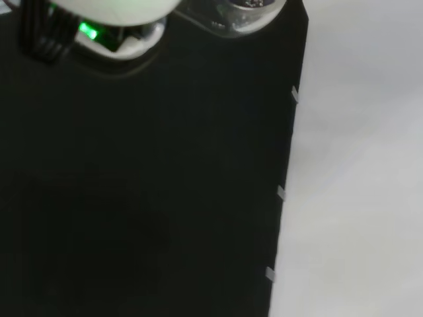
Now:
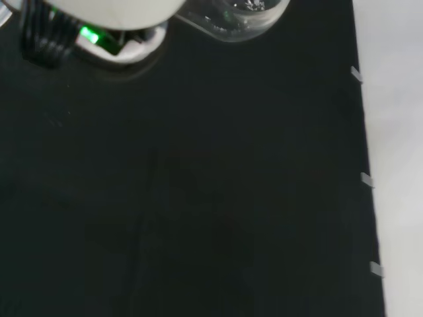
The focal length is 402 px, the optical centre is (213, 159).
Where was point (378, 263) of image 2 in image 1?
[272, 269]
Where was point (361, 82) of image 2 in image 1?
[297, 102]
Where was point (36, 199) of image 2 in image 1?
out of view
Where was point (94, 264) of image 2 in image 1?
[24, 233]
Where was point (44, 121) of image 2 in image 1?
[3, 75]
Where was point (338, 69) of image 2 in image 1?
[282, 85]
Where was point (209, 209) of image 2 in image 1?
[143, 197]
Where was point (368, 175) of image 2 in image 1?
[283, 188]
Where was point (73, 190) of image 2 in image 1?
[18, 154]
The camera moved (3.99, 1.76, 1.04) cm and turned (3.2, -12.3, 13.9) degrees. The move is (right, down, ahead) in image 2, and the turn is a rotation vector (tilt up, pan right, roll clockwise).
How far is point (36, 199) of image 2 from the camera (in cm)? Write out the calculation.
Match in image 1: out of view, so can't triangulate
Estimated depth ≈ 31.8 cm
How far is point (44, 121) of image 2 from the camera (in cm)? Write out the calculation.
Match in image 1: (3, 75)
Lens distortion: small
With the camera's turn undone = (3, 75) rotated by (-3.2, 12.3, -13.9) degrees = (94, 142)
Parallax in x = 94 - 44 = 50 px
Pixels from centre = 94 - 213 = -119 px
Depth = (focal length * move right - pixels from centre * move ahead) / parallax = (402 * 3.99 - (-119) * 1.04) / 50 = (1603.98 - (-123.76)) / 50 = 1727.74 / 50 = 34.6 cm
